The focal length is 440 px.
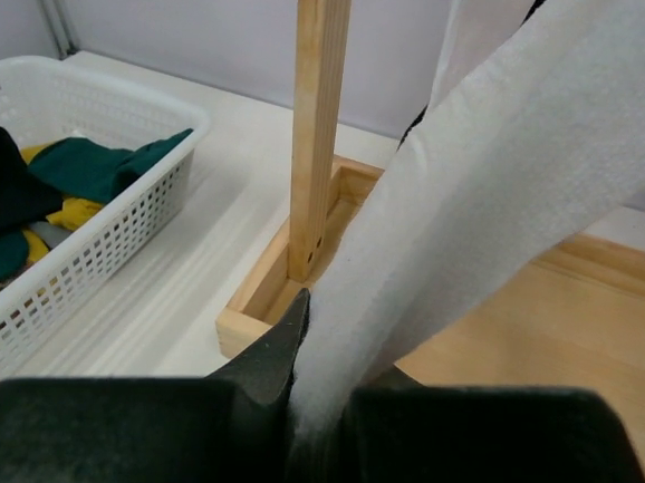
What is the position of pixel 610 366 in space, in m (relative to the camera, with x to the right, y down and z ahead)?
(0.250, 0.108, 0.374)

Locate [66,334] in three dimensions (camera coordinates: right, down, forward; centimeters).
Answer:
(-21.4, 7.8, 36.5)

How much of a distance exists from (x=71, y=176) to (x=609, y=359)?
0.525 m

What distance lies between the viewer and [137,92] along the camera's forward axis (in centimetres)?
43.6

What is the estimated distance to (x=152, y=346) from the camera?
1.189 feet

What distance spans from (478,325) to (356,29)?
1.277 feet

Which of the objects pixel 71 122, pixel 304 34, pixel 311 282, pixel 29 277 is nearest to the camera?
pixel 304 34

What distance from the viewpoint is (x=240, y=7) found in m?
0.589

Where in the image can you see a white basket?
(102, 247)

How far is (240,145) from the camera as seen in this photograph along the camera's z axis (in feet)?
1.852

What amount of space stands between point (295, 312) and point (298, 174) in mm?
212

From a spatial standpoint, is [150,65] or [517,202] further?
[150,65]

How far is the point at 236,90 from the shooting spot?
686 mm

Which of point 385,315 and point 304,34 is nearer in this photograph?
point 385,315

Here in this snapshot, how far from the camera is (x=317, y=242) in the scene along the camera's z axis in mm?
409

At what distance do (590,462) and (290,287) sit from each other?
0.380m

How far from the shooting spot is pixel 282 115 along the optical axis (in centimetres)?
62.3

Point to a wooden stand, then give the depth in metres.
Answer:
(320, 112), 0.289 metres

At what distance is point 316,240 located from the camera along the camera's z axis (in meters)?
0.401
